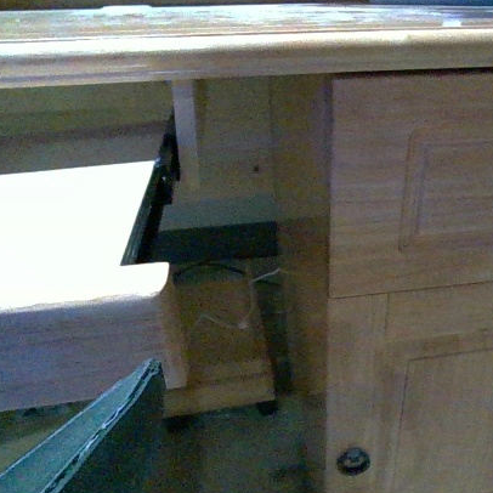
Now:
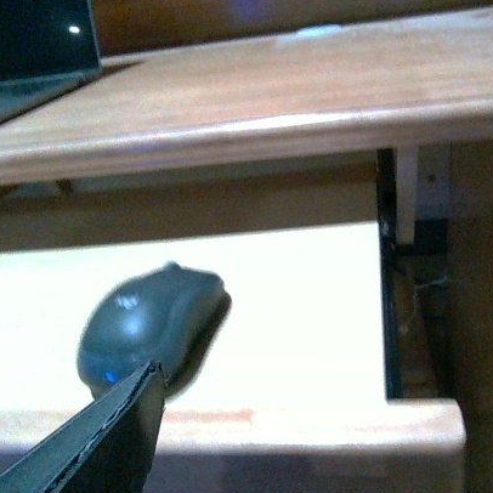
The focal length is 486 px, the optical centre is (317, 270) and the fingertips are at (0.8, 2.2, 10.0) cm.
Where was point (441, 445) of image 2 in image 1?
[143, 295]
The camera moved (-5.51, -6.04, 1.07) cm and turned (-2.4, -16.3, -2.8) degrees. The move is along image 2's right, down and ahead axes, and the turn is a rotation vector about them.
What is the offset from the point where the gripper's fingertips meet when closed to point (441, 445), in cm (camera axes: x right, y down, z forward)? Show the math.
Match in image 1: (143, 295)
Lens distortion: small
Without the rotation = (143, 295) rotated by (2.4, 16.3, 2.8) degrees = (288, 269)
Parallax in y = 269 - 445 = -176 px
Pixels from centre = 269 - 270 = -1 px
Depth = (focal length * move down - pixels from centre * move ahead) / parallax = (486 * (-6.04) - (-1) * 1.07) / (-176) = (-2935.44 - (-1.07)) / (-176) = -2934.37 / (-176) = 16.7 cm
Right of the camera = (x - centre x) * depth / focal length = (441 - 317) * 16.7 / 486 = 4.3 cm
Down from the camera = (y - centre y) * depth / focal length = (445 - 270) * 16.7 / 486 = 6.0 cm
From the fingertips = (right, down, depth) - fingertips = (4.3, 6.0, 16.7) - (0.8, 2.2, 10.0) = (3.5, 3.8, 6.7) cm
Between the fingers? no
